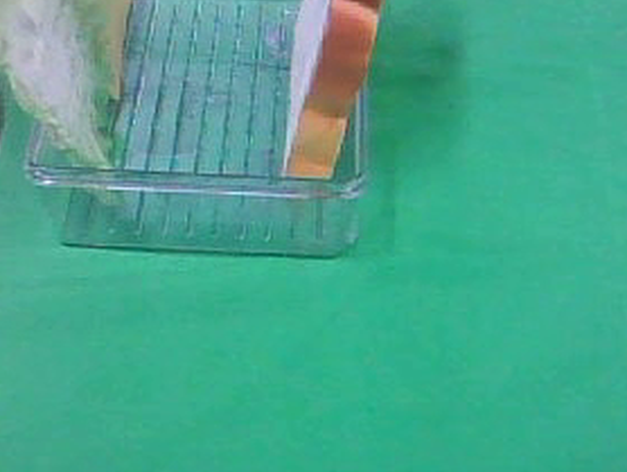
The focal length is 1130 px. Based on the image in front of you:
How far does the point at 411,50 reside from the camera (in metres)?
0.56

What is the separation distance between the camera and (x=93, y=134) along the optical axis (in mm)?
474

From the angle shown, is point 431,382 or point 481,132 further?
point 481,132

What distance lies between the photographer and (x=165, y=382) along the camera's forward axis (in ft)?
1.38

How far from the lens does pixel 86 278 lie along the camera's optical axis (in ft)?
1.48

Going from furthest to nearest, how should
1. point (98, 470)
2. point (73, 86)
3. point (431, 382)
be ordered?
point (73, 86)
point (431, 382)
point (98, 470)

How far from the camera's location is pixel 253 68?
54.3 cm

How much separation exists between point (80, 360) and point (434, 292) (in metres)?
0.14

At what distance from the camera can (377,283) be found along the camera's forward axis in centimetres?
45.7

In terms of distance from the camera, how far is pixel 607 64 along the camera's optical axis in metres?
0.56

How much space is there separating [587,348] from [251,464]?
14.1cm

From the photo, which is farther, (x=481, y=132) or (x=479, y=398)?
(x=481, y=132)

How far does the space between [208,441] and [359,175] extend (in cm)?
11.6

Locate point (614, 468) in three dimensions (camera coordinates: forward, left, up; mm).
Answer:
(405, -108, -83)

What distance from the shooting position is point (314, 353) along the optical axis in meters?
0.43

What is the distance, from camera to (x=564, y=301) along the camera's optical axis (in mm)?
456

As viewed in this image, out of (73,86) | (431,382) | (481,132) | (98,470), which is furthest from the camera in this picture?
(481,132)

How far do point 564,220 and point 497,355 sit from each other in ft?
0.27

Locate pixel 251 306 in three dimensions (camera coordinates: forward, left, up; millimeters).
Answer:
(447, 25, -28)

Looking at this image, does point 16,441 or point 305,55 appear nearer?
point 16,441

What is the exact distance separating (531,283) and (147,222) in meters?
0.16

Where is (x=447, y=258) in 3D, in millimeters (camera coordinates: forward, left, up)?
(468, -56, -9)

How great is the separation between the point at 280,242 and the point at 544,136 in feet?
0.47
